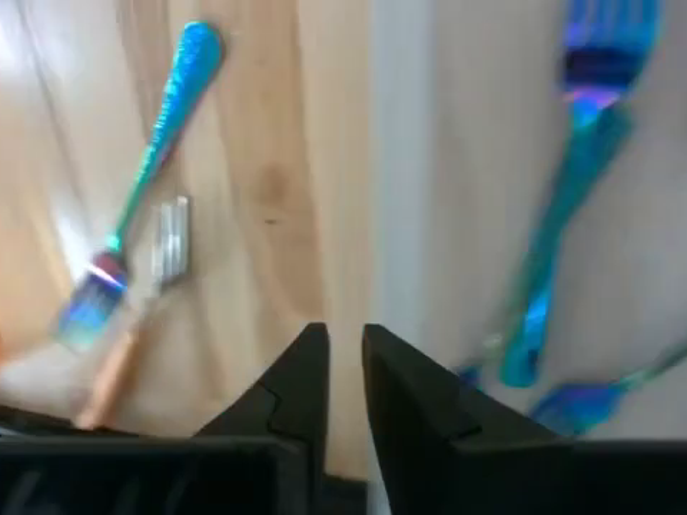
Robot, how far up or down in your own frame do you need to shift to line up with the blue-teal utensil near (611, 26)? -> Up 0.08 meters
How far is the blue-teal utensil near (611, 26) beyond where the jaws currently end, along the gripper axis? -> Roughly 0.07 meters
How far do the fingertips need to slide left or right to match up with the blue-teal utensil near (611, 26)? -> Right 0.09 meters
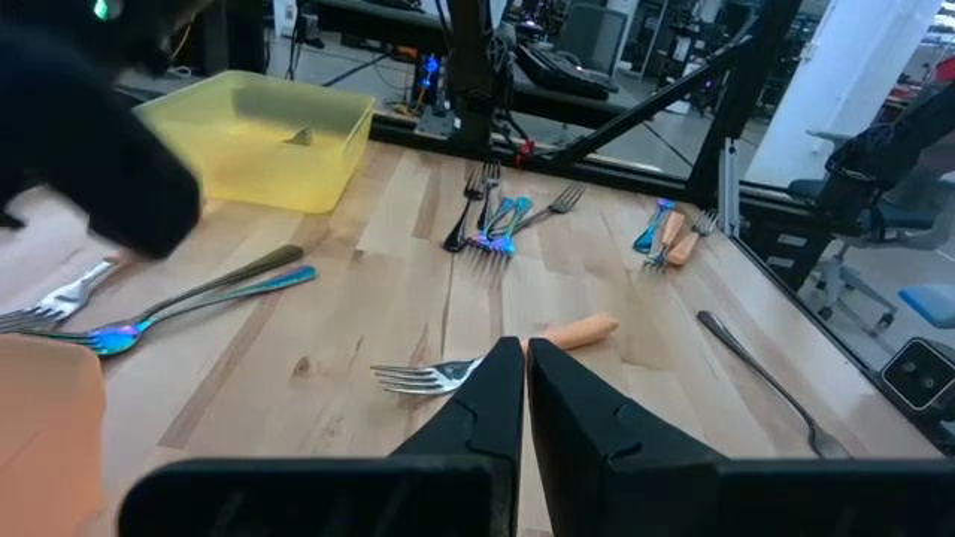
How far is the yellow tray near (254, 163) beyond where the jaws currently end, along the gripper axis? -> Roughly 0.35 meters
How far do the fingertips need to slide left or right to match up with the dark fork near (455, 240)? -> Left 0.04 meters
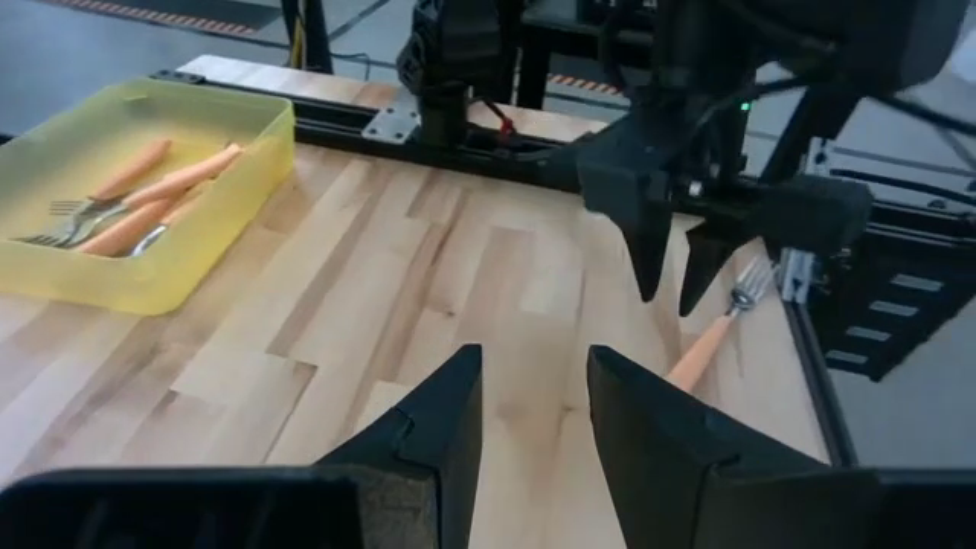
How far is the fork near (754, 281) beyond where the jaws currently end, along the gripper axis? -> Roughly 0.34 meters
How far do the fingertips need to slide left or right to match up with the fork near (754, 281)? -> Right 0.23 meters
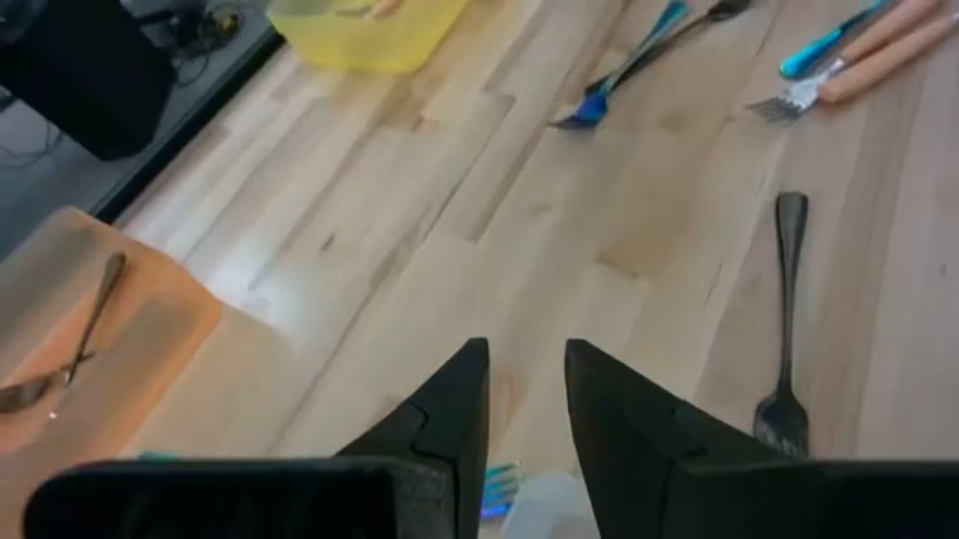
How far is the orange handle near (854, 81) beyond where the jaws currently end, along the gripper axis? -> Roughly 0.28 meters
How far do the fingertips need to slide left or right to match up with the slim dark utensil near (781, 424)? -> Right 0.15 meters
